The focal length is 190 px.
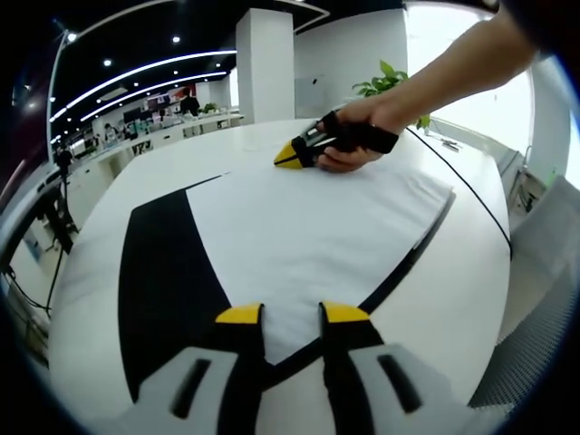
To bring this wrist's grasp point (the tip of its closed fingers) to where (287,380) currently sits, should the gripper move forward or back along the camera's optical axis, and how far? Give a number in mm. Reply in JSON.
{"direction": "back", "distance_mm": 34}

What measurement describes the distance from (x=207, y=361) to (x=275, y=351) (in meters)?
0.06

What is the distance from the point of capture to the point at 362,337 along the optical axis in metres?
0.07

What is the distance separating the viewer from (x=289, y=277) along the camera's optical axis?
0.14 meters

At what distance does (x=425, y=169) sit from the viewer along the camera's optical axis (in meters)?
0.36

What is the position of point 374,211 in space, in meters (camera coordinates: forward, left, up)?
(0.203, -0.094, 0.007)

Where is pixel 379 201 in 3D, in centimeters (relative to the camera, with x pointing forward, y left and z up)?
(22.1, -10.9, 2.0)

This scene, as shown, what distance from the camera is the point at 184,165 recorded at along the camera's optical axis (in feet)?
1.37

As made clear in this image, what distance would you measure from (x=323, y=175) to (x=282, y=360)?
9.99 inches

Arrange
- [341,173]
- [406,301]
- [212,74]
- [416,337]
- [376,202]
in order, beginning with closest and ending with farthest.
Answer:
[416,337], [406,301], [376,202], [341,173], [212,74]

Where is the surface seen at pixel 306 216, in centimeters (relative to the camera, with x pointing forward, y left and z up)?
(20.6, -1.6, 0.1)

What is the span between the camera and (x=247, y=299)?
0.13 m

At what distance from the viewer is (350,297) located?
0.408ft

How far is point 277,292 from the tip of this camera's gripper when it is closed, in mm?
22

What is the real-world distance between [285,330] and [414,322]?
94 millimetres

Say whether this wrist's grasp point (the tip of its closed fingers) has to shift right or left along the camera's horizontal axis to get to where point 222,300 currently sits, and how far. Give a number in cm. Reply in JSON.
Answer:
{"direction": "left", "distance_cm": 5.6}

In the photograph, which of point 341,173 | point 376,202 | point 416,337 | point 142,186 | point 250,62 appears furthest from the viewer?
point 250,62

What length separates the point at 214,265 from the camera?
15.6 centimetres

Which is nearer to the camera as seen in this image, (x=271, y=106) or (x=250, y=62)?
(x=250, y=62)

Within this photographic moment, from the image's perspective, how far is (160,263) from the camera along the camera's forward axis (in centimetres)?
15.6

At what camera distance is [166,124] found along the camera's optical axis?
3.02m

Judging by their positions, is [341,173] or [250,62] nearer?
[341,173]

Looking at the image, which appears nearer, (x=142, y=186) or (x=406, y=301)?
(x=406, y=301)

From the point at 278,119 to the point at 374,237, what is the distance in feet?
10.02

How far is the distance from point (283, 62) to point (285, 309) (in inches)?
128.30

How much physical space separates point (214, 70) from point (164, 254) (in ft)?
24.20

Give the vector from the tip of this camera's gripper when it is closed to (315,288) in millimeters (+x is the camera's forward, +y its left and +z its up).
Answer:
(17, -14, 6)
